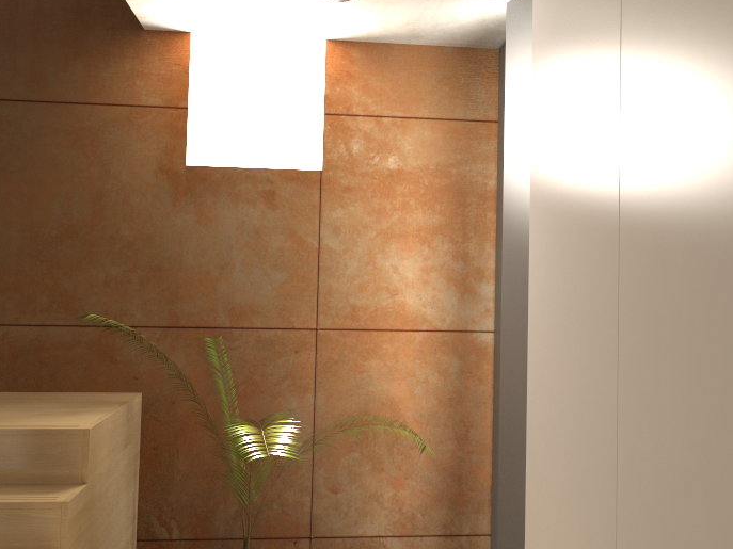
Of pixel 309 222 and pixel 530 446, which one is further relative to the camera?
pixel 309 222

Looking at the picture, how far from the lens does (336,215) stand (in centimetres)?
428

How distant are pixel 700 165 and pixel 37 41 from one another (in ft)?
11.3

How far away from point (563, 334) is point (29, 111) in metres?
2.84

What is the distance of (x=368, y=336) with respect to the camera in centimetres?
429

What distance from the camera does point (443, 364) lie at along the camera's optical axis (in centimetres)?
431

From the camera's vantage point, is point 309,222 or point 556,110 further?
point 309,222

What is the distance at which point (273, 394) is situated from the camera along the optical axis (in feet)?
14.0

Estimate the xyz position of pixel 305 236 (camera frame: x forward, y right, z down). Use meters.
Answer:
(4.27, -0.27, -0.17)

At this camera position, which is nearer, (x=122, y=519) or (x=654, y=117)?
(x=654, y=117)

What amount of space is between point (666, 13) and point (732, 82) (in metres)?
0.33

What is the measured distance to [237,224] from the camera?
14.0ft

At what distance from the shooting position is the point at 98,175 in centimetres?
422

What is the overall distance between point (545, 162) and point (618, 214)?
0.64 m

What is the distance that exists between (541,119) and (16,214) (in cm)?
257

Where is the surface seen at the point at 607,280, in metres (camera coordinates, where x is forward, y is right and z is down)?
(1.99, 0.51, 0.01)

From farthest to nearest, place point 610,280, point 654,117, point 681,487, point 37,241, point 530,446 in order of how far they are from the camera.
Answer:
point 37,241 > point 530,446 > point 610,280 > point 654,117 > point 681,487

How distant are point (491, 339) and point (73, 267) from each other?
6.14 feet

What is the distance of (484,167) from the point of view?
4325 millimetres

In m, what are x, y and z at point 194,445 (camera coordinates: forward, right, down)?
(4.24, -0.74, 0.74)

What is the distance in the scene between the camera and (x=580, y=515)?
7.10 ft

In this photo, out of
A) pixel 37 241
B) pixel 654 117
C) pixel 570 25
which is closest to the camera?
pixel 654 117

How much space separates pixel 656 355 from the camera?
1.70 metres
